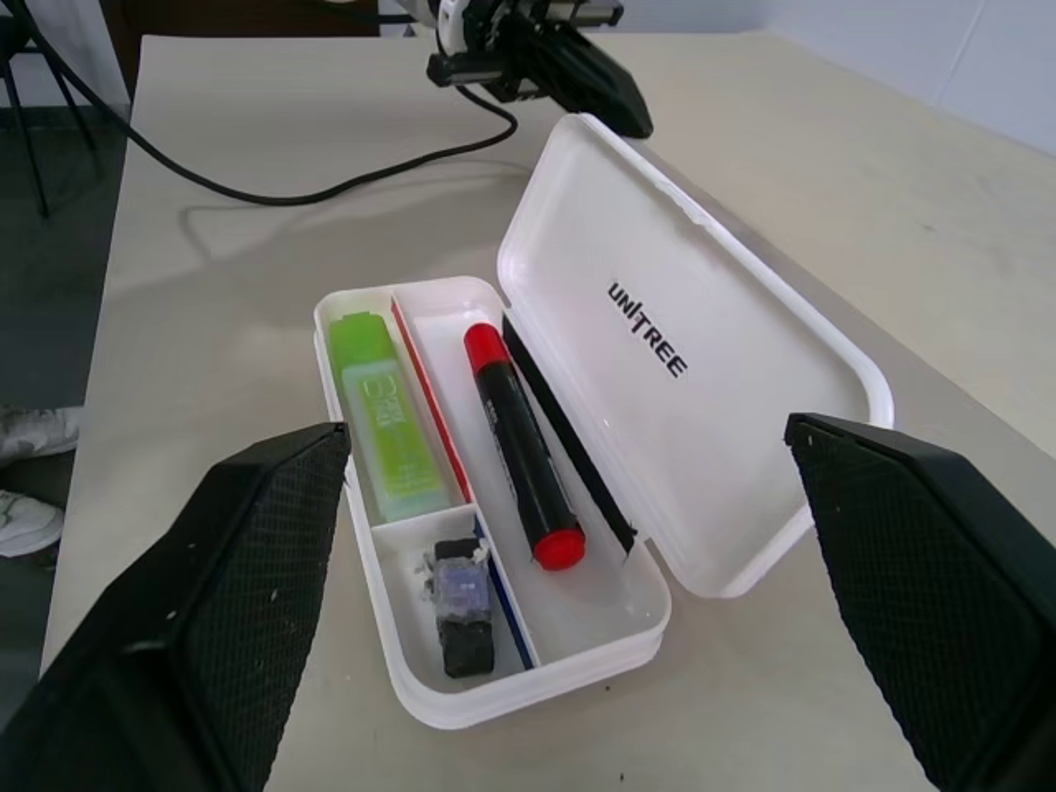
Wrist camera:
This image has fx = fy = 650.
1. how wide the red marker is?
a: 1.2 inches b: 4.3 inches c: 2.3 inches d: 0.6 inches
d
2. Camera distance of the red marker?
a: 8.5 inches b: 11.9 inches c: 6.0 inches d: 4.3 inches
a
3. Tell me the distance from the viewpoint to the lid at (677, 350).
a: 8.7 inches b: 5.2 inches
a
